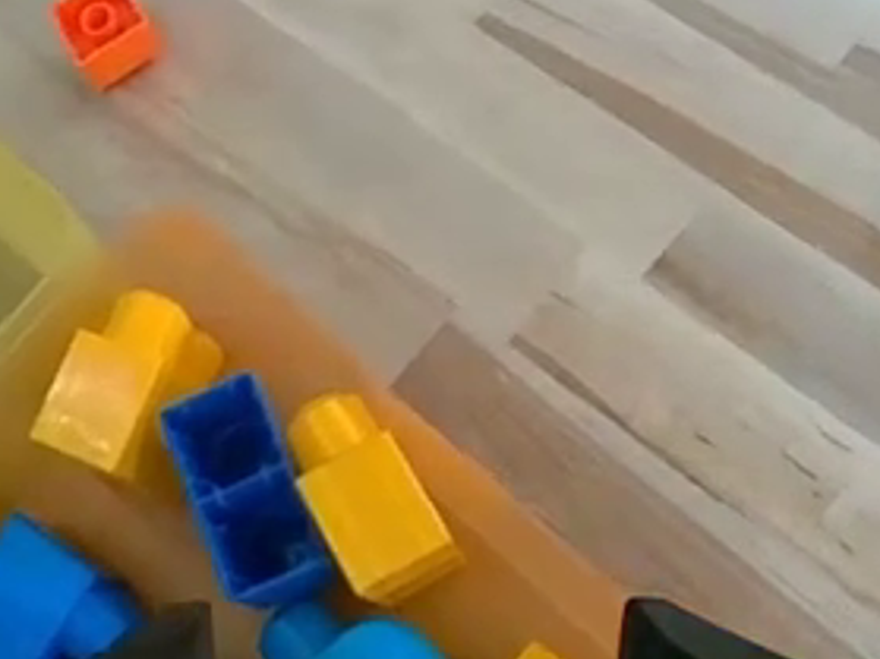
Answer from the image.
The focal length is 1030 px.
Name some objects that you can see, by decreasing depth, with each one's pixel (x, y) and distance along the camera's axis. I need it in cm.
1. blue toy block: [225, 443]; 32.4 cm
2. yellow toy block: [102, 405]; 31.5 cm
3. yellow toy block: [389, 540]; 29.0 cm

